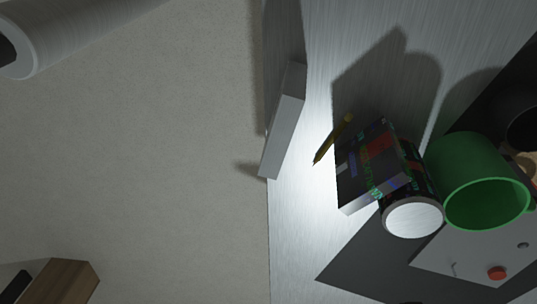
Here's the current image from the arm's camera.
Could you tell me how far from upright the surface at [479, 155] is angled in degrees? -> 0°
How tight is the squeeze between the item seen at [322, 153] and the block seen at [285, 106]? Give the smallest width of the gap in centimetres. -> 6 centimeters
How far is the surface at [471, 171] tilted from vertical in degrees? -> 0°
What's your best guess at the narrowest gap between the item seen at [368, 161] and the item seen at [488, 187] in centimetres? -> 6 centimeters
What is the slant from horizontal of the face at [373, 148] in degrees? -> 90°
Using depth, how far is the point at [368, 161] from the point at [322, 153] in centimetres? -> 9 centimeters
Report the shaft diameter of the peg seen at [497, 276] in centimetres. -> 3 centimeters
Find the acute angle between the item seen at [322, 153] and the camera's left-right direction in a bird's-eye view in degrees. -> 65°
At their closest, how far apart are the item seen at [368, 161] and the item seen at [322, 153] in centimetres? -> 1 centimeter
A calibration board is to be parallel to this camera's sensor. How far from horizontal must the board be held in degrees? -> 37°
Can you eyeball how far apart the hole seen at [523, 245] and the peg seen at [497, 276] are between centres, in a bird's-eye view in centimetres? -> 8 centimeters
